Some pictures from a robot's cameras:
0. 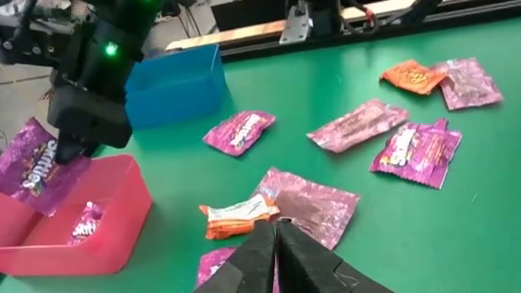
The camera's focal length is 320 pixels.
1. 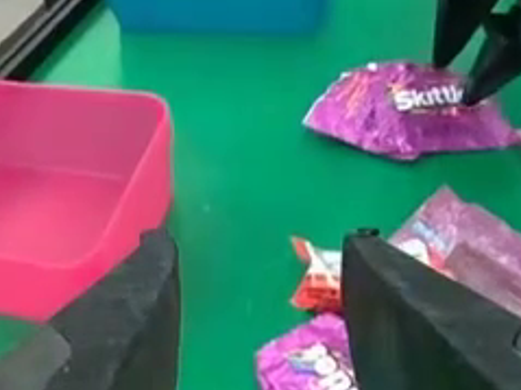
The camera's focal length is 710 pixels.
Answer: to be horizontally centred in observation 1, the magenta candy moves left.
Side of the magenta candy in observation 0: left.
